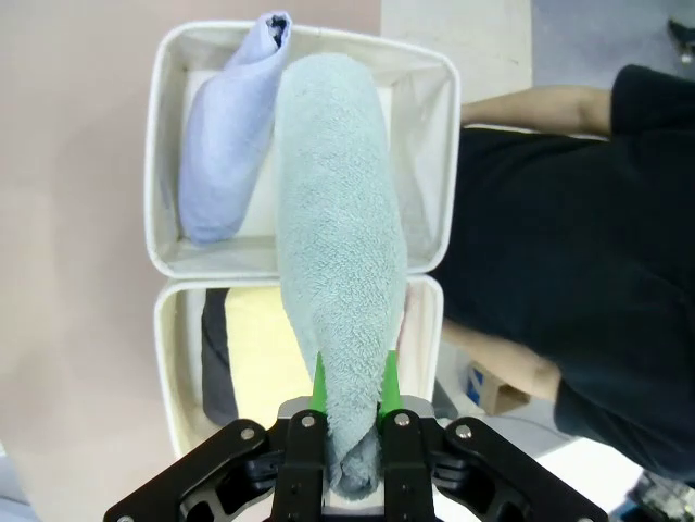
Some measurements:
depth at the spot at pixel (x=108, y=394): 0.45 meters
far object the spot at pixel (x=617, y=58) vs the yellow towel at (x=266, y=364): The spot at pixel (x=617, y=58)
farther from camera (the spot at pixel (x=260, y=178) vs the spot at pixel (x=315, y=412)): The spot at pixel (x=260, y=178)
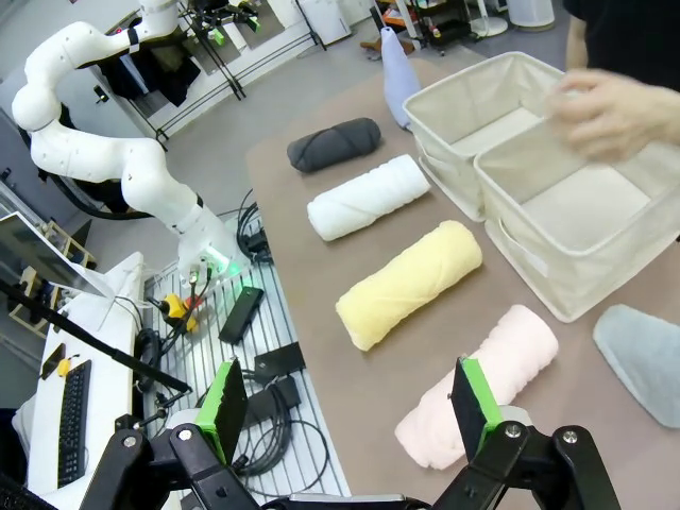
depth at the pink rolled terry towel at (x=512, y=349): 0.40 meters
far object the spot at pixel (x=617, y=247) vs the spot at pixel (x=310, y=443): The spot at pixel (x=310, y=443)
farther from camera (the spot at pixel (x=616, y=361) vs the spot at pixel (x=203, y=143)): The spot at pixel (x=203, y=143)
